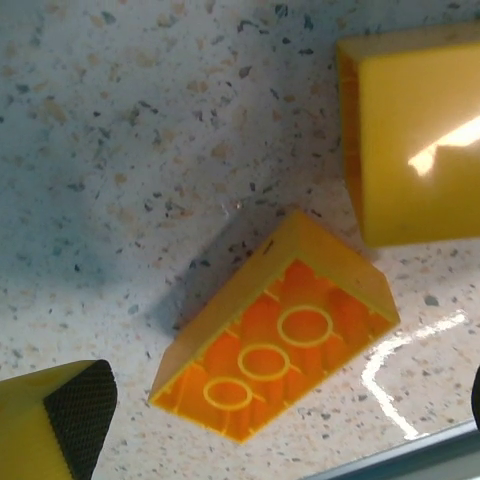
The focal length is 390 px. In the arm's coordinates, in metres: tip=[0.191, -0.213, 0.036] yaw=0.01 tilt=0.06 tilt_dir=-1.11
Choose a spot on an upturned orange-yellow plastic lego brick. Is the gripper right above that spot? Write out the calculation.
Upturned orange-yellow plastic lego brick: pixel (279, 330)
Going straight down, the gripper lands at: (292, 362)
Error right in the image ≈ -0.004 m
Error up in the image ≈ 0.012 m
Image right, in the arm's axes = (cos(yaw), sin(yaw)) = (cos(0.01), sin(0.01)) = (1.000, 0.010)
Image up, in the arm's axes = (-sin(yaw), cos(yaw)) = (-0.010, 1.000)
Move = error right × image right + error up × image up = -0.004 × (1.000, 0.010) + 0.012 × (-0.010, 1.000) = (-0.004, 0.012) m
Goal = tip + move = (0.191, -0.213) + (-0.004, 0.012) = (0.187, -0.201) m
Distance to move = √((-0.004)² + 0.012²) = 0.013 m
Lined up (within 0.02 m)? 0.013 < 0.02, so yes
